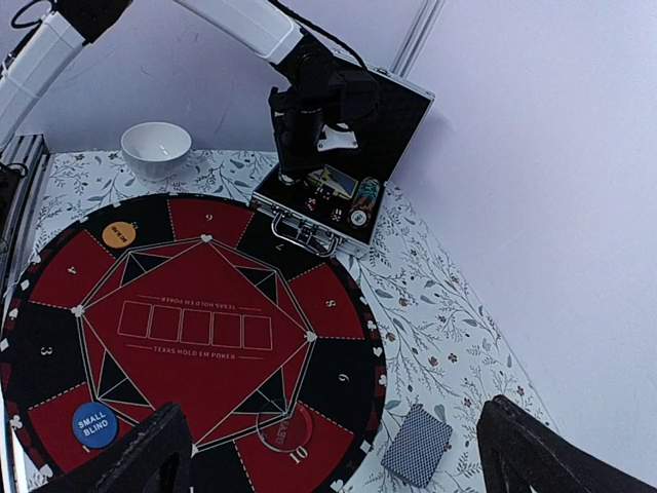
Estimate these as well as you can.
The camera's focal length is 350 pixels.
Measured sideways from the fingers, the position of the deck is 98 millimeters to the right.
The axial distance from the jaws to the deck is 153 millimeters.
